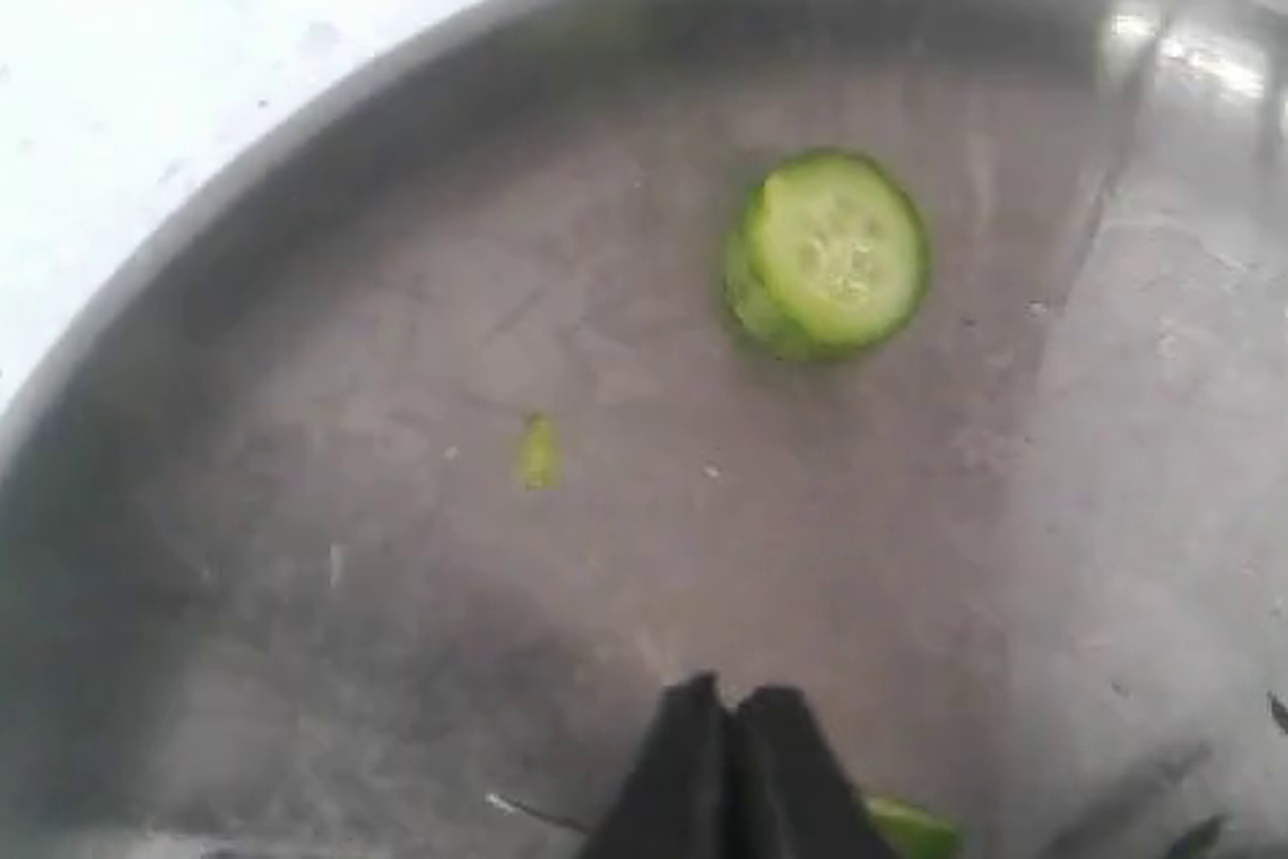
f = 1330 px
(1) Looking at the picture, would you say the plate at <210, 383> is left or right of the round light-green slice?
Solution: left
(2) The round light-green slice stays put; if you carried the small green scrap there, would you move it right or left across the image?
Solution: right
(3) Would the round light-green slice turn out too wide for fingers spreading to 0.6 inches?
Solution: yes
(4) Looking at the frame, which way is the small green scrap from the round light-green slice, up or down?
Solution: down
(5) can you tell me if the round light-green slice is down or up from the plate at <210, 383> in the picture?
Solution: up
